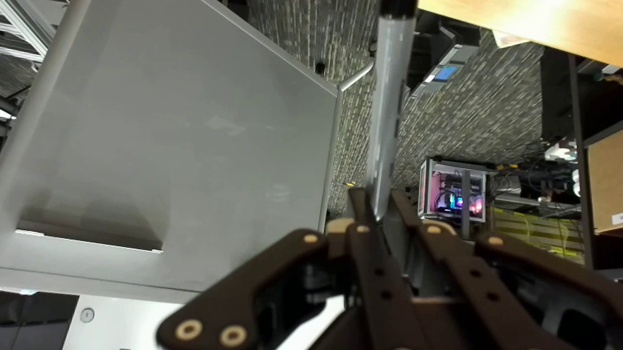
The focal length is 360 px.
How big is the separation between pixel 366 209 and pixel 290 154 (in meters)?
1.456

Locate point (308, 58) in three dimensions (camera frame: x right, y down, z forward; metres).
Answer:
(-0.017, -0.672, 2.075)

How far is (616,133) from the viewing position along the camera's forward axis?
0.994m

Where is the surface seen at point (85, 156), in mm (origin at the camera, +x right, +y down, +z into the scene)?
(-659, -54, 1064)

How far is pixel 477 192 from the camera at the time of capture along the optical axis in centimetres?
298.6

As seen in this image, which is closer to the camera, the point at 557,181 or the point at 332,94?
the point at 332,94

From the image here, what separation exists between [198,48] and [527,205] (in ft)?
10.178

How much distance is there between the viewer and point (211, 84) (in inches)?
54.69

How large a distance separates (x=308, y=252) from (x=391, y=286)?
0.030 meters

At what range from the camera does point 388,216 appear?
16.4cm

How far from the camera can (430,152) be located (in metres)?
2.951

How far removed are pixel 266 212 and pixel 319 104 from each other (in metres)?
0.637

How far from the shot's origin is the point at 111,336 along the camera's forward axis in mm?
5896

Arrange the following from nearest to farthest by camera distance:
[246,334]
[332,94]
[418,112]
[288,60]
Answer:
[246,334] < [288,60] < [332,94] < [418,112]

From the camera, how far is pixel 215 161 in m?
1.349

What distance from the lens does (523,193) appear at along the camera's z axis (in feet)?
10.406

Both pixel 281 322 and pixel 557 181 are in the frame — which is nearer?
pixel 281 322

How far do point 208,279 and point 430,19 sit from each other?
1.325m

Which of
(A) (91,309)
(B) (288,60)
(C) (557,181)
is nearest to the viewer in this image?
(B) (288,60)

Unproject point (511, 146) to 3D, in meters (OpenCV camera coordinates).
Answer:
(1.514, -0.214, 2.733)

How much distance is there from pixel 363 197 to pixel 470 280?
0.068 m

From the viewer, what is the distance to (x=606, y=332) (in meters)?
0.091
